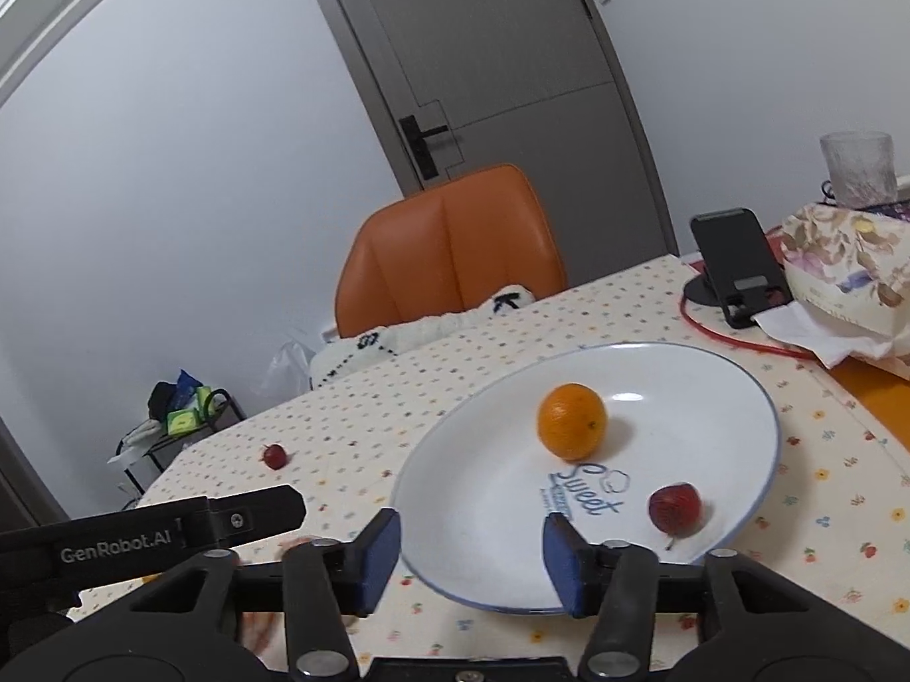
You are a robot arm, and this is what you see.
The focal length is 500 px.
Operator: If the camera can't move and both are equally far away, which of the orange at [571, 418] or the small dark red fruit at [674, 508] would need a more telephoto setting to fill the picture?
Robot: the small dark red fruit
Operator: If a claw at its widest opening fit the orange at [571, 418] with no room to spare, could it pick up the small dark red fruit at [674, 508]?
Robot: yes
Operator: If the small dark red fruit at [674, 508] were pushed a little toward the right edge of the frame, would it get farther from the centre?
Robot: yes
